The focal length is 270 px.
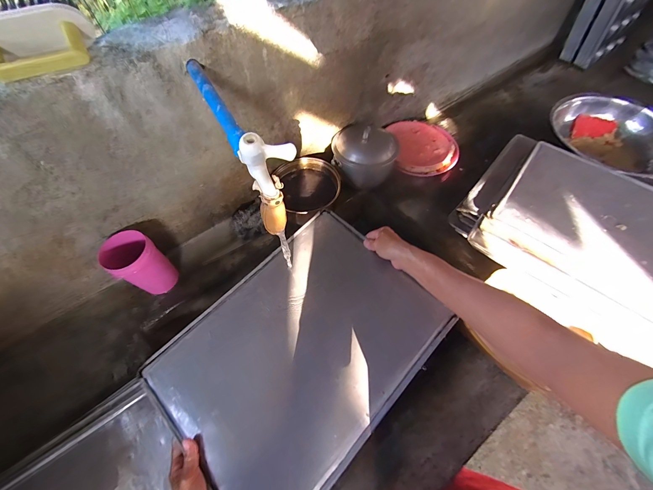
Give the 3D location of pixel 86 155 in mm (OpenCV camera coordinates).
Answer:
(-369, -137, 422)

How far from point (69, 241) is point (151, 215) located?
0.137 meters

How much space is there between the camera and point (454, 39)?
73.4cm

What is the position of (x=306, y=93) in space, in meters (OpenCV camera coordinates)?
(-0.043, -0.323, 0.583)

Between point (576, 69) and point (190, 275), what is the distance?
1.444 m

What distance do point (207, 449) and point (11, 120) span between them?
0.509 m

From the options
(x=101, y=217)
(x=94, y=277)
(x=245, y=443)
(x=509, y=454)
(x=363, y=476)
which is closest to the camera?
(x=245, y=443)

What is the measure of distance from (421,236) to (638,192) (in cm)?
47.6

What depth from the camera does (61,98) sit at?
0.359 meters

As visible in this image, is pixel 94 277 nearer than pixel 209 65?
No

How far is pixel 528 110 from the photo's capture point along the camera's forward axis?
897 millimetres

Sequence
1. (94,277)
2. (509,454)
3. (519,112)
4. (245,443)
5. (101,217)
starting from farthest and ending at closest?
(509,454)
(519,112)
(94,277)
(101,217)
(245,443)

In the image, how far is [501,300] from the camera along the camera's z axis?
1.204 feet

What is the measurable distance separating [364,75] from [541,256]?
21.64 inches

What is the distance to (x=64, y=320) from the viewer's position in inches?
23.59

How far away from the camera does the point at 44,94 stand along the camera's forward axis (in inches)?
13.65

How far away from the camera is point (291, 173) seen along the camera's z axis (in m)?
0.718

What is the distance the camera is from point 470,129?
862 mm

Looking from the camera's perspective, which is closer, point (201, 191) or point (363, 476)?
point (363, 476)

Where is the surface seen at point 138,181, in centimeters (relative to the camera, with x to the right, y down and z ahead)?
(-34.1, -11.5, 49.9)

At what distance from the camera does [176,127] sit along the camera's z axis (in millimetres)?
478

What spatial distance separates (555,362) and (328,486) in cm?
32.7

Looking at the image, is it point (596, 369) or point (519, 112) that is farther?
point (519, 112)
